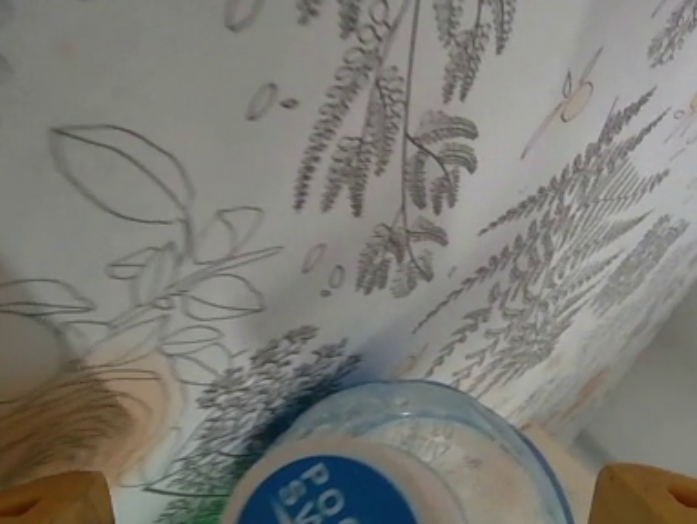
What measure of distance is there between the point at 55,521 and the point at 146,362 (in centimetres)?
2.3

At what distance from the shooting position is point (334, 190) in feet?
0.31

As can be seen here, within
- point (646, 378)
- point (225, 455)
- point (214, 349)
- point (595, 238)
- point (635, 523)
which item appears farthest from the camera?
point (646, 378)

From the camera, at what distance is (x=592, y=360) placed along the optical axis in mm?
378

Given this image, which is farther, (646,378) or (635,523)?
(646,378)

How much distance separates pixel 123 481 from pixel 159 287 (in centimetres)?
4.6

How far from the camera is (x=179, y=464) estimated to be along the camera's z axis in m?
0.13

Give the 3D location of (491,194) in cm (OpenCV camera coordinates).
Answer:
(2.6, -1.3, 13.3)

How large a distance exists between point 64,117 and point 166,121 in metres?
0.01

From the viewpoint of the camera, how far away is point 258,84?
0.237 ft

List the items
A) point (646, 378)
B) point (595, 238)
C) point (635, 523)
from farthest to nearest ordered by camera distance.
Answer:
point (646, 378), point (595, 238), point (635, 523)

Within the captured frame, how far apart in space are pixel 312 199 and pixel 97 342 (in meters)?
0.03

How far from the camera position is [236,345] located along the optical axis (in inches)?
4.28

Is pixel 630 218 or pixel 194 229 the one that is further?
pixel 630 218

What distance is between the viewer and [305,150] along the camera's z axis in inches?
3.35

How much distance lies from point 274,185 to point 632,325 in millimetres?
339

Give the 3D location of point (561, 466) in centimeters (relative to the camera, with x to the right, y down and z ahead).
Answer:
(10.7, 10.3, 36.9)

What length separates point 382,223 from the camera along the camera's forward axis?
112 millimetres

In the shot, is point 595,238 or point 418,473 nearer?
point 418,473

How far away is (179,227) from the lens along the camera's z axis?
0.08 m

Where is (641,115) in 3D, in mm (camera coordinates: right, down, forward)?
(64, -32, 157)

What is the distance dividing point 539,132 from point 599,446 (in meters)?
0.67

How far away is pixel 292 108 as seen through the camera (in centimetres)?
7.8
